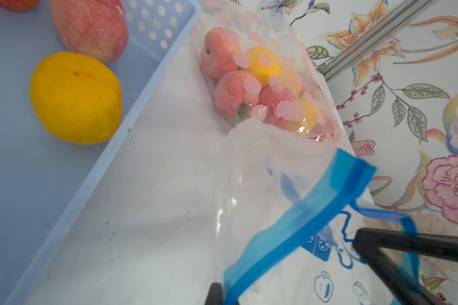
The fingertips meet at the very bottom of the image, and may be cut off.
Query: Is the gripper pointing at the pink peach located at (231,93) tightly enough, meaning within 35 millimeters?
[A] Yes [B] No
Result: B
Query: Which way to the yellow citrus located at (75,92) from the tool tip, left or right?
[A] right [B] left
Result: B
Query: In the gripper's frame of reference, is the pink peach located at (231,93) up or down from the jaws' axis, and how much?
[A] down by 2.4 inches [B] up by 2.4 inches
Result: B
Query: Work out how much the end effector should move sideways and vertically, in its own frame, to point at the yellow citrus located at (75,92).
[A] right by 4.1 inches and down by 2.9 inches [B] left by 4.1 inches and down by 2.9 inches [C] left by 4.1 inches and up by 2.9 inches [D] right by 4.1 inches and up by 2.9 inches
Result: C
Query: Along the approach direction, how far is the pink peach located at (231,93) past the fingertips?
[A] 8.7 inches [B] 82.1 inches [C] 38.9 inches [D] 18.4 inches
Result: A
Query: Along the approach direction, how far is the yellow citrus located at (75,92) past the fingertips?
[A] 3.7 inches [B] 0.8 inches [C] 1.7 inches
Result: A
